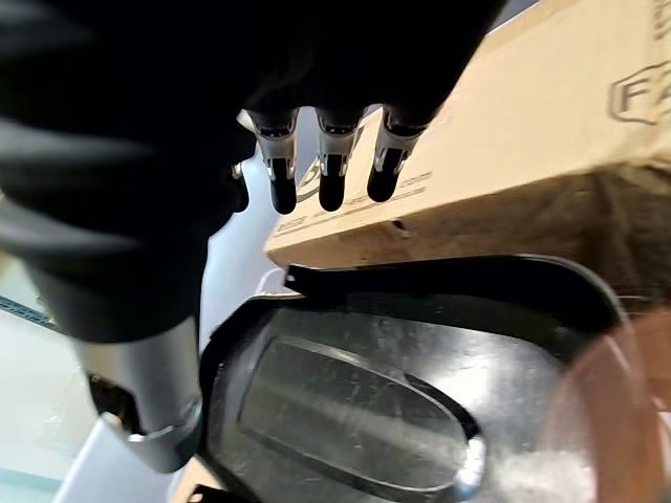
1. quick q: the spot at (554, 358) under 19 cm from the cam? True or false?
True.
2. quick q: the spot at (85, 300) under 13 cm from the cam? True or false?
True.
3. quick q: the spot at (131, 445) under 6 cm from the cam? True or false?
False.
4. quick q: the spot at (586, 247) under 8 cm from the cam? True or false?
False.
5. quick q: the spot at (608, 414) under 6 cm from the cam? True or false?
False.
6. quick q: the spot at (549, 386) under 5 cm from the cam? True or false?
False.
